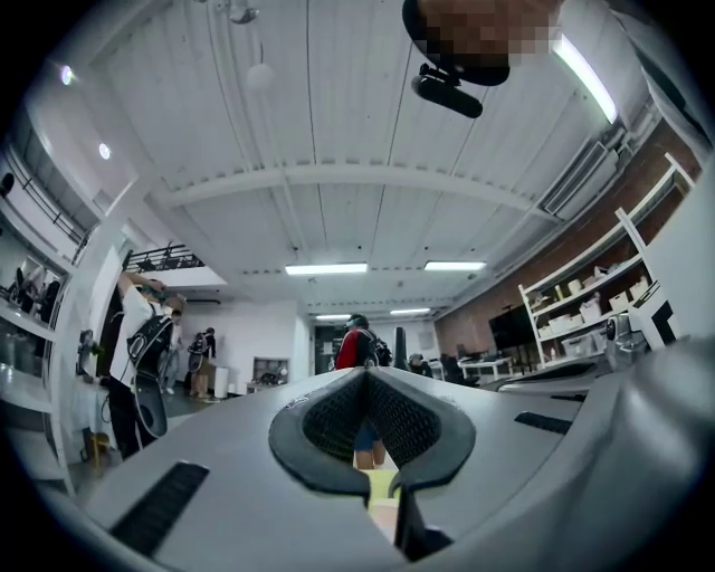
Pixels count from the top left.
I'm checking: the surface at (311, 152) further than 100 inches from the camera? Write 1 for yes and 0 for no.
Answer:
0
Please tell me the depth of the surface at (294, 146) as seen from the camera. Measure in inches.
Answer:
48.1 inches, roughly.
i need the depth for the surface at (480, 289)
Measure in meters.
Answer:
Somewhere near 3.814 meters.
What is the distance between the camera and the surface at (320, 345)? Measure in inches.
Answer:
It's about 203.1 inches away.
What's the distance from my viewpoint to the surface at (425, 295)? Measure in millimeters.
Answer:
4649 millimeters from the camera.
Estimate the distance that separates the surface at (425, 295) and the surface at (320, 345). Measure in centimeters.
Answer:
Just about 359.3 centimeters.
